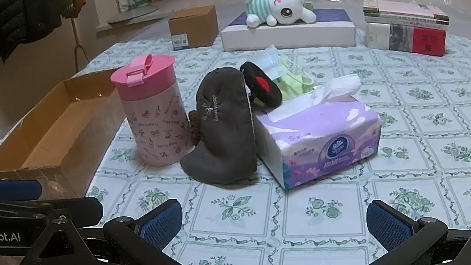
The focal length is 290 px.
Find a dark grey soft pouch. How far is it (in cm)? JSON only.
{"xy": [224, 133], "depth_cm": 33.0}
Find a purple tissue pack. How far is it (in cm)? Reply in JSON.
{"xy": [324, 137], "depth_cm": 30.4}
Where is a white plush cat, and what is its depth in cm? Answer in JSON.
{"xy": [279, 4], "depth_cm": 69.0}
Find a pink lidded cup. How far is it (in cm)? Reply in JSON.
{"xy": [151, 108], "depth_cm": 34.1}
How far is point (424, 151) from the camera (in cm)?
35.6
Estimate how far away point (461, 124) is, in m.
0.397
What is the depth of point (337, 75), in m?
0.574
